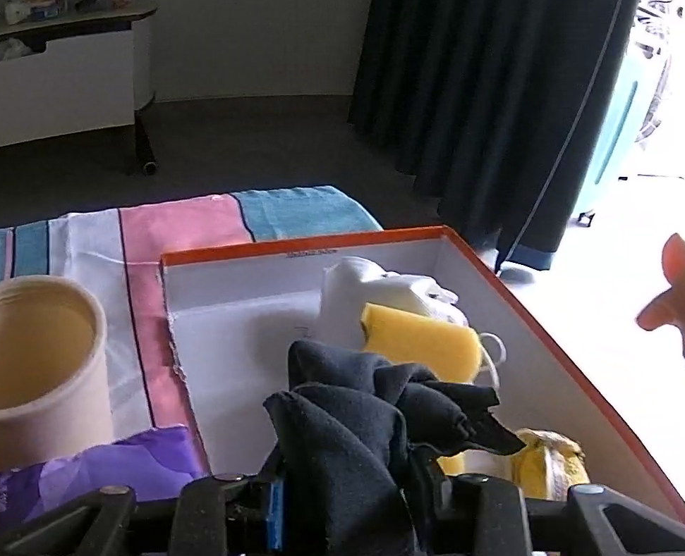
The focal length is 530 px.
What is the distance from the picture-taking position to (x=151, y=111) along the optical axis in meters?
1.574

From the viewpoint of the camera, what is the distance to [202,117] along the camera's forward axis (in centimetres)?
158.5

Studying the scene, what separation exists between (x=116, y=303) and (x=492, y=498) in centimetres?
33.8

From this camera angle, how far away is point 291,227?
18.67 inches

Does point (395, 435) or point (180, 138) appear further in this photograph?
point (180, 138)

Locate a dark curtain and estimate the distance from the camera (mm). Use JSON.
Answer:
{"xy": [494, 29], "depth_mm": 1020}

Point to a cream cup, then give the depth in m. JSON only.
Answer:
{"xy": [18, 361], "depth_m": 0.220}

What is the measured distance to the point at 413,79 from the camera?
1401 mm

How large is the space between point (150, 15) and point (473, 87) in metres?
0.796

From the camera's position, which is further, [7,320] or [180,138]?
[180,138]

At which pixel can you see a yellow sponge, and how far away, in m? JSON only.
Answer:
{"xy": [424, 340], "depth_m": 0.281}

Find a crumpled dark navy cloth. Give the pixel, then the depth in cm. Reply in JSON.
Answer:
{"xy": [367, 424], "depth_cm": 12.5}

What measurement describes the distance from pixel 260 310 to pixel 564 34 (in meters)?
0.850

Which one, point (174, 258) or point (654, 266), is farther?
point (654, 266)

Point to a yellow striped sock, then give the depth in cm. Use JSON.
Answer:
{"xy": [551, 456], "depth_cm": 24.9}

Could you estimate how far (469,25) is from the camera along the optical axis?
1.091 metres

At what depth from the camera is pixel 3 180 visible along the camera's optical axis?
1.200 m

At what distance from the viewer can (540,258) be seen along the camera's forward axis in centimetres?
112.2

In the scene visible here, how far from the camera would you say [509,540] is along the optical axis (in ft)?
0.232

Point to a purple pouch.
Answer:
(99, 473)

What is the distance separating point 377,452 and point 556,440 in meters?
0.180

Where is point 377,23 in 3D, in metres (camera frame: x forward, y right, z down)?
(1.455, 0.100, -0.773)

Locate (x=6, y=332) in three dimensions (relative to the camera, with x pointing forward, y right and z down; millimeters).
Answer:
(216, -162, 22)
